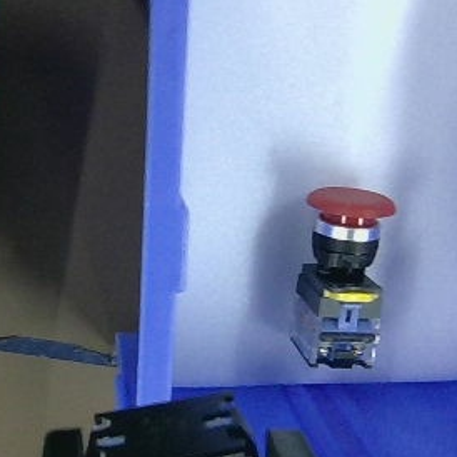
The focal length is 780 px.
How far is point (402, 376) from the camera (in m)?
0.393
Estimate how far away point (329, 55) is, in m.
0.353
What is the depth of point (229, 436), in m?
0.159
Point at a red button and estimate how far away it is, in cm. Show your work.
Position in the image: (344, 205)
Endpoints: (314, 206), (396, 206)
Apparent size = 396 - 314 = 82 px
Actual size: about 3.6 cm
Depth = focal length * actual size / apparent size = 780 * 3.6 / 82 = 34.2 cm
